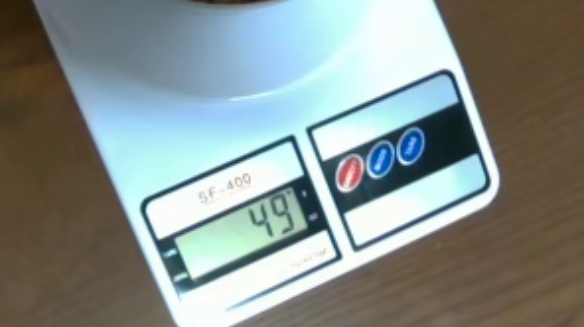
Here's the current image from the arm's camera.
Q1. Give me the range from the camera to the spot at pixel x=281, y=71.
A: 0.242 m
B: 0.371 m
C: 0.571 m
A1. A

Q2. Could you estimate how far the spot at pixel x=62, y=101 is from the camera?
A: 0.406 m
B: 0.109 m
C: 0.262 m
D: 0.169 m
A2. C

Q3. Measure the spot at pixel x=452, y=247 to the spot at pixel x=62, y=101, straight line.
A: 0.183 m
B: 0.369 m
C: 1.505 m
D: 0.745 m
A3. A

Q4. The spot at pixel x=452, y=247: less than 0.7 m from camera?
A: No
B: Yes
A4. B

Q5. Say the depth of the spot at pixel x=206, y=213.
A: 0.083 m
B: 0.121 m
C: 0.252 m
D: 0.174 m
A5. C

